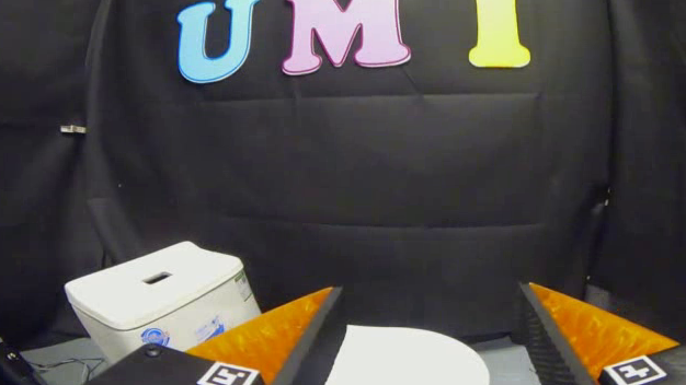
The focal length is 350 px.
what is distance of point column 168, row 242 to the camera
52.0 in
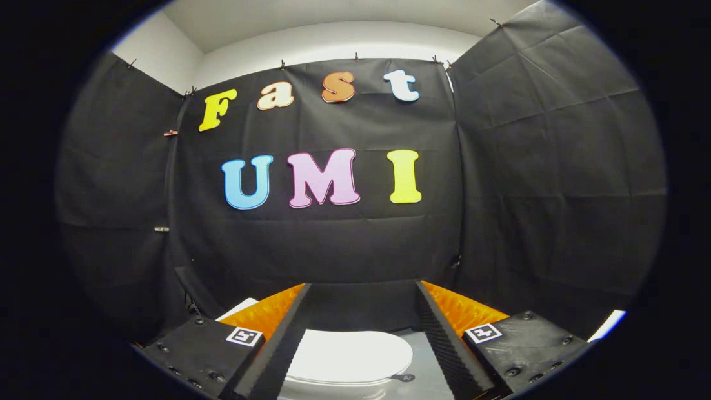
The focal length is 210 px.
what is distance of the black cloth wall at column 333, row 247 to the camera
41.0 in
